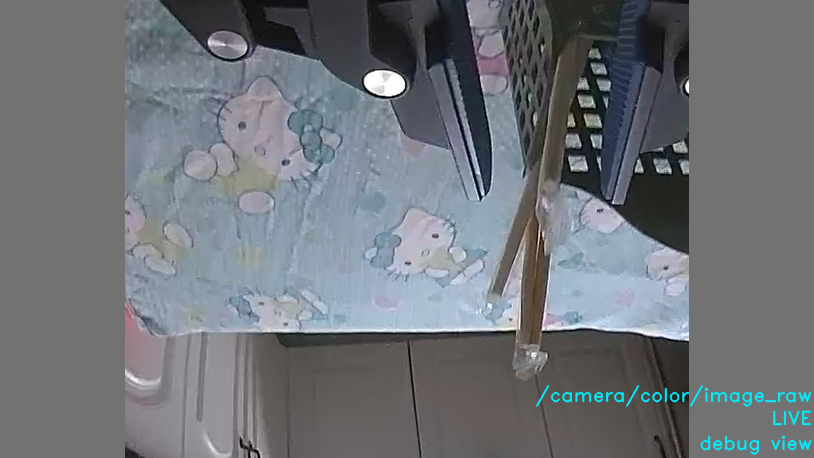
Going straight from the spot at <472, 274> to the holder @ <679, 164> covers 0.300 m.
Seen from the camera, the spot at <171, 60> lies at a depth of 0.295 m.
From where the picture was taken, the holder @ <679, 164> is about 0.236 m away.
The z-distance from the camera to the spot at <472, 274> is 0.517 m.
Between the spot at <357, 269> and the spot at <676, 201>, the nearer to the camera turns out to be the spot at <676, 201>.
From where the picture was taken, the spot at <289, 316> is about 0.565 m away.
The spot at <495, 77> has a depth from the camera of 0.327 m.
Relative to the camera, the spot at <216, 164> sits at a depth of 0.373 m.
